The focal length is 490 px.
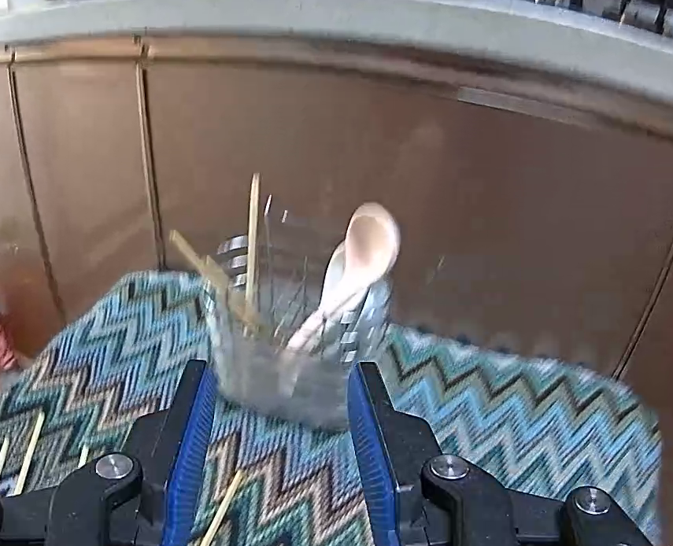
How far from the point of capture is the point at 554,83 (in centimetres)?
34.4

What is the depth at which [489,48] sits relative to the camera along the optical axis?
13.50 inches

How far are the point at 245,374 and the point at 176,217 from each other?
0.827 ft

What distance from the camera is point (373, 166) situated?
1.440 feet

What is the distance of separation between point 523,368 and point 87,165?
57.3 centimetres

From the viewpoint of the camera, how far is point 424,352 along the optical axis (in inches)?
18.99

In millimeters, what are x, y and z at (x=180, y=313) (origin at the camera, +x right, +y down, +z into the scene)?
(-171, 46, 515)

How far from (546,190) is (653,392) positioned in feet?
0.909

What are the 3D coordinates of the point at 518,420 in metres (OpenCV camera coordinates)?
(0.166, 0.133, 0.404)

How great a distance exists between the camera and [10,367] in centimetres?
95.5

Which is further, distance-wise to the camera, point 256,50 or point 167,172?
point 167,172

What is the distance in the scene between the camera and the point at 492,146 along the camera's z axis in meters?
0.392

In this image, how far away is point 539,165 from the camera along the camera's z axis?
0.386 meters

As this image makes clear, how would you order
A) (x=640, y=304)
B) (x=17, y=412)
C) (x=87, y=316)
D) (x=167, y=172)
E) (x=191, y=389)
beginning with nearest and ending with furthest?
(x=191, y=389) < (x=17, y=412) < (x=640, y=304) < (x=87, y=316) < (x=167, y=172)

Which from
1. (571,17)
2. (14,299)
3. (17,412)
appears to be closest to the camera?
(571,17)

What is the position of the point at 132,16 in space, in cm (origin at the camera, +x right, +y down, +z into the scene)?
(-20.8, -26.9, 42.4)

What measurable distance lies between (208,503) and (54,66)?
1.754 ft

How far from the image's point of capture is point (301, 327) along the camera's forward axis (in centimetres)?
36.0

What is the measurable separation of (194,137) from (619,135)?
41.6cm

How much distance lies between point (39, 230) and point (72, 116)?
0.791 feet

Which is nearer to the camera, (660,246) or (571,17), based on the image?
(571,17)

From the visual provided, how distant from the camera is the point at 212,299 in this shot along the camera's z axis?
354 mm

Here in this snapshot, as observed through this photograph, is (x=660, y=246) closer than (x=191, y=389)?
No
